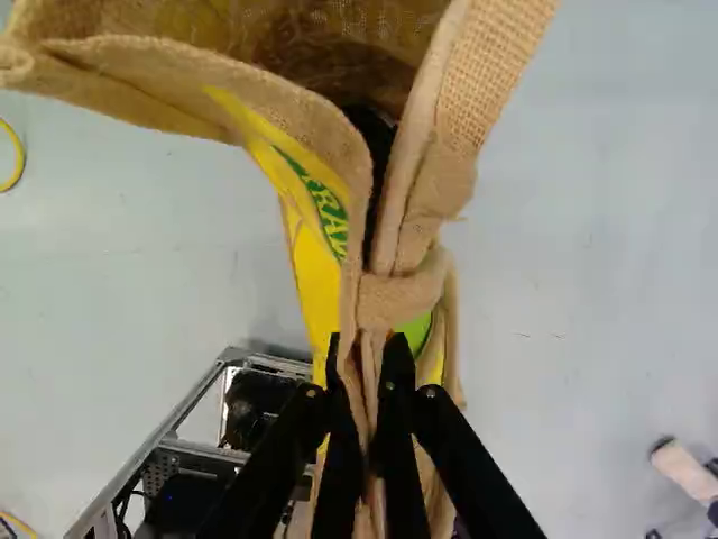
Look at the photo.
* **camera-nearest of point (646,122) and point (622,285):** point (646,122)
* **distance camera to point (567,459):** 83 centimetres
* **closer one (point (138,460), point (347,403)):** point (347,403)
